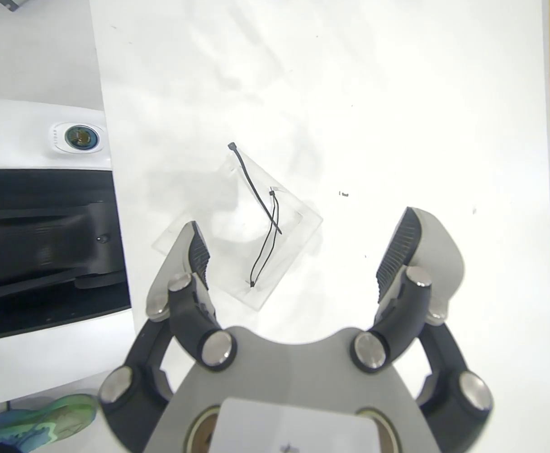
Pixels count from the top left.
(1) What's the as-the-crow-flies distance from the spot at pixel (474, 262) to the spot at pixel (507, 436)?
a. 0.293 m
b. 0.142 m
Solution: a. 0.293 m
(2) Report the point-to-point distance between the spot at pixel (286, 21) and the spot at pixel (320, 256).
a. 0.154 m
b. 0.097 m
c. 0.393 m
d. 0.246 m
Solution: d. 0.246 m
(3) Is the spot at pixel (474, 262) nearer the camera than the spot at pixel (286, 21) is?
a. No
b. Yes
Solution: a. No
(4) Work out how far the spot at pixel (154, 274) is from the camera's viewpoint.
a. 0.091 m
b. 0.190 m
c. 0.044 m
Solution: b. 0.190 m
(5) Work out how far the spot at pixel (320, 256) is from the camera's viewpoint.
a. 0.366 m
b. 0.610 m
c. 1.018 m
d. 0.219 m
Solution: d. 0.219 m
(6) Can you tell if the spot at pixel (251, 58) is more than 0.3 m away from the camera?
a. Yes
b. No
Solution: b. No
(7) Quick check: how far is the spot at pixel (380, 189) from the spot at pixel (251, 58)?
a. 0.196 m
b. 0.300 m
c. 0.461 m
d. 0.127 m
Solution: a. 0.196 m
